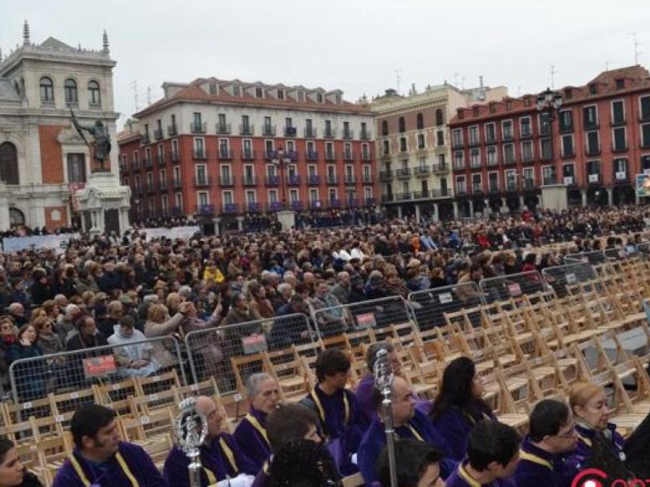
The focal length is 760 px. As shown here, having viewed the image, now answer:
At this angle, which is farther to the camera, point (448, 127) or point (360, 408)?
point (448, 127)

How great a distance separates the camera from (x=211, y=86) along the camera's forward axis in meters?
63.7

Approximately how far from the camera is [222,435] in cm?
504

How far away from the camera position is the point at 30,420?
6.38 m

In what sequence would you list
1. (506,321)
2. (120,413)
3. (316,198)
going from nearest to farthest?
(120,413), (506,321), (316,198)

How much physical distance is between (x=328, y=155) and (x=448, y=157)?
35.9ft

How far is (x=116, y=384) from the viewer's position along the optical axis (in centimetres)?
759

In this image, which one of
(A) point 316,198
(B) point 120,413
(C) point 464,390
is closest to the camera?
(C) point 464,390

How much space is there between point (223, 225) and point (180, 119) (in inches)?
354

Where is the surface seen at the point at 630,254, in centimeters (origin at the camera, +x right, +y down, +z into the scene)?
(679, 25, 1670)

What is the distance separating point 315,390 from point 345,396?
0.23 meters

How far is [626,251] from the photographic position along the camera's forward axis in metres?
16.8

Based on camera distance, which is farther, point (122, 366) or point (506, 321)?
point (506, 321)

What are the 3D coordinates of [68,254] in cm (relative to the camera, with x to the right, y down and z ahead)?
(-714, 29, 2164)

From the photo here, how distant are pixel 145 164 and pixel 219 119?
855 centimetres

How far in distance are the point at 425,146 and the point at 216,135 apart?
2020cm

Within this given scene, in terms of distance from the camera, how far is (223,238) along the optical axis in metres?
26.4

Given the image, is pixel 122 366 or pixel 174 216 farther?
pixel 174 216

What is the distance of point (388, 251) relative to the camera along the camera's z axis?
70.1 ft

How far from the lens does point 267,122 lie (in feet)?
216

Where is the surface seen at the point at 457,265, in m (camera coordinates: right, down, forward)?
(2.44, 0.40, 13.97)

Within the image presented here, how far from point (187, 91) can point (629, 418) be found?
5846 cm

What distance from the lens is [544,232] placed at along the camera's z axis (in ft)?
90.9
